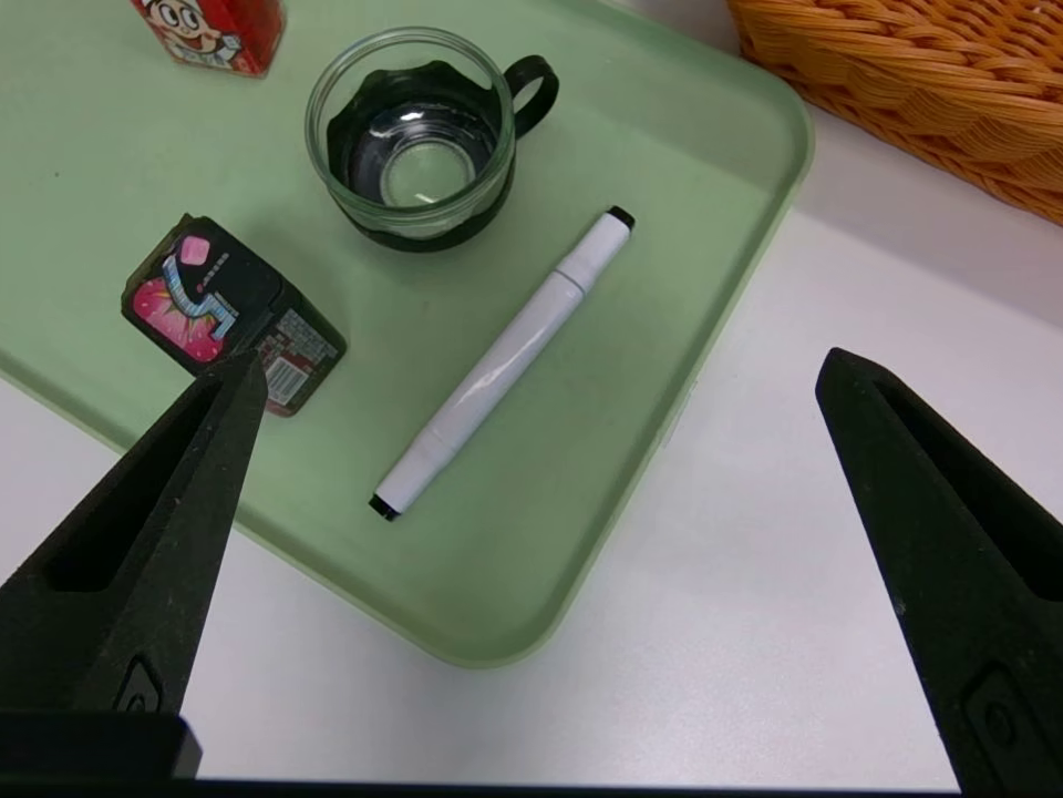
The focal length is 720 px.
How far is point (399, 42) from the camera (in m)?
0.269
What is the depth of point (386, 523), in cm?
28.5
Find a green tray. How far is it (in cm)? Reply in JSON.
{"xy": [41, 142], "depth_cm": 32.7}
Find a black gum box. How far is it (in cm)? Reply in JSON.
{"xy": [213, 303], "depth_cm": 22.1}
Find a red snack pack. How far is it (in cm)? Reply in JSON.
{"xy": [218, 34], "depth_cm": 29.8}
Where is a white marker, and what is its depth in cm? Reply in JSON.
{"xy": [557, 297], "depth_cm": 28.0}
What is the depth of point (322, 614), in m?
0.282
